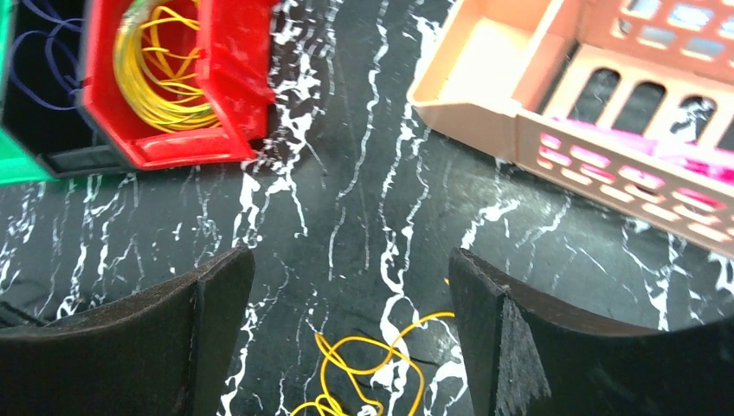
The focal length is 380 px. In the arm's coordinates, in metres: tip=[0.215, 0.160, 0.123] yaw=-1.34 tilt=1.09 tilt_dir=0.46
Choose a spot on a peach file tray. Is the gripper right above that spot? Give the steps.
Peach file tray: pixel (480, 87)
Spot straight below the gripper: (422, 263)
Error right in the picture ≈ 0.045 m
Error up in the picture ≈ 0.113 m
Picture right, in the arm's axes = (cos(yaw), sin(yaw)) = (cos(-1.34), sin(-1.34)) = (0.229, -0.973)
Picture up, in the arm's axes = (-sin(yaw), cos(yaw)) = (0.973, 0.229)
Move = error right × picture right + error up × picture up = 0.045 × (0.229, -0.973) + 0.113 × (0.973, 0.229) = (0.120, -0.018) m
Goal = tip + move = (0.215, 0.160) + (0.120, -0.018) = (0.335, 0.142) m
Distance to move = √(0.120² + (-0.018)²) = 0.121 m
Lined up (within 0.02 m)? 0.121 ≥ 0.02, so no
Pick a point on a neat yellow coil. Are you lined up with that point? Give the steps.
Neat yellow coil: pixel (184, 114)
Spot straight below the gripper: (422, 263)
Error right in the picture ≈ -0.178 m
Error up in the picture ≈ 0.120 m
Picture right, in the arm's axes = (cos(yaw), sin(yaw)) = (cos(-1.34), sin(-1.34)) = (0.229, -0.973)
Picture up, in the arm's axes = (-sin(yaw), cos(yaw)) = (0.973, 0.229)
Move = error right × picture right + error up × picture up = -0.178 × (0.229, -0.973) + 0.120 × (0.973, 0.229) = (0.076, 0.201) m
Goal = tip + move = (0.215, 0.160) + (0.076, 0.201) = (0.291, 0.361) m
Distance to move = √(0.076² + 0.201²) = 0.215 m
Lined up (within 0.02 m)? 0.215 ≥ 0.02, so no
